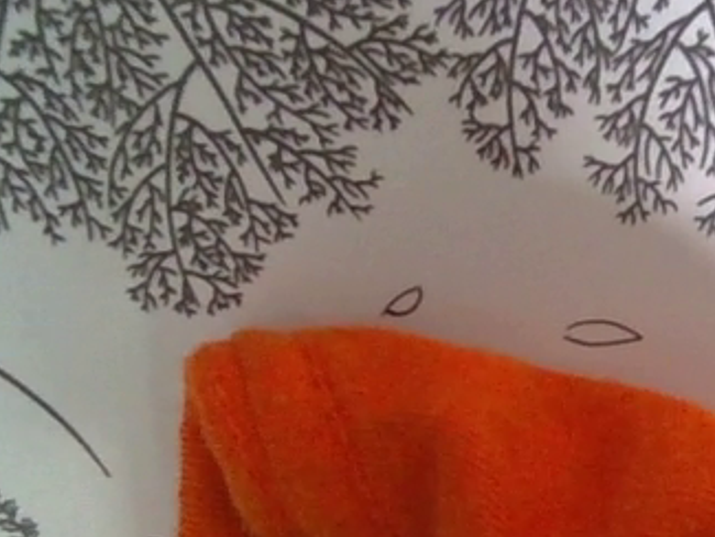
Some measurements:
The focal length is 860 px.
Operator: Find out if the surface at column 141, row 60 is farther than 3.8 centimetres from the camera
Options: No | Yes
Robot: Yes
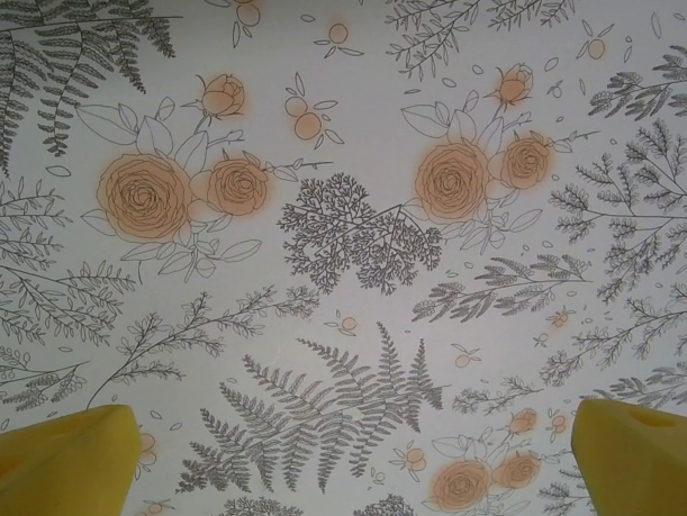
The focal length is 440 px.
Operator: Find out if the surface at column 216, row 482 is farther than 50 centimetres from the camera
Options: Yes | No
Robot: No
